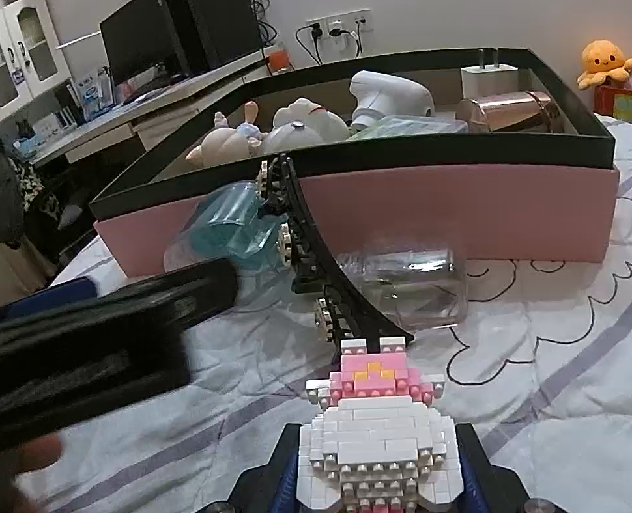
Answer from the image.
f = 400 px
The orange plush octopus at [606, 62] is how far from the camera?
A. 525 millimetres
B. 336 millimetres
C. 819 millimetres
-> C
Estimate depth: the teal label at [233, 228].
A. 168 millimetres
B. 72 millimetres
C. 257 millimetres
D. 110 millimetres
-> A
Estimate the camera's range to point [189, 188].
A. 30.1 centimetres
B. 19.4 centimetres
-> B
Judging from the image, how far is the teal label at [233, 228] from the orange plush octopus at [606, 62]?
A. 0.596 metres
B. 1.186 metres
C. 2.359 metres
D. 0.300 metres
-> B
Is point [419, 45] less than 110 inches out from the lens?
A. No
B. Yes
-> B
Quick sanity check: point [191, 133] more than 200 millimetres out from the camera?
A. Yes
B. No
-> A
